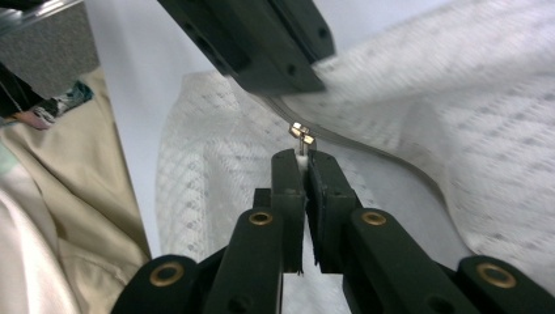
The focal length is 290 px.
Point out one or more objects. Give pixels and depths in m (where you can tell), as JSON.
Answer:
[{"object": "zipper track", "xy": [373, 153], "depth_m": 0.126}, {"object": "metal zipper slider", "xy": [301, 134]}]

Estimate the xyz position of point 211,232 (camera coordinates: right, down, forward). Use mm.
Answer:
(-30, 34, 128)

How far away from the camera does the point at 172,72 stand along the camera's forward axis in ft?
0.49

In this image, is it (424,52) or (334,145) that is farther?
(334,145)

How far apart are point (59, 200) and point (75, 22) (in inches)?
47.80

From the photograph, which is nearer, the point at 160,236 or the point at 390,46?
the point at 390,46

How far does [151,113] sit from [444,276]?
0.469ft

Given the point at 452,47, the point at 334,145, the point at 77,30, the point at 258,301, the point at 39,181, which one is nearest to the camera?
the point at 258,301

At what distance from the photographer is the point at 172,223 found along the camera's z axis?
131mm

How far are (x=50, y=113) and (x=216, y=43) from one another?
27.2 centimetres

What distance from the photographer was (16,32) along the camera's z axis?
3.657 feet

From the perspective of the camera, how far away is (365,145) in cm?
12.5

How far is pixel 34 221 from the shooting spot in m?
0.18

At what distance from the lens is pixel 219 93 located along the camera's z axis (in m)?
0.14

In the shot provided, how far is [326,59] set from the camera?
0.07 meters

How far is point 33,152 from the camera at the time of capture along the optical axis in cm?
21.8

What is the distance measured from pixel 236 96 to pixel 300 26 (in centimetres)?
8.0

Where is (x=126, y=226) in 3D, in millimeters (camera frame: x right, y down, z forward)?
(-109, 51, 205)
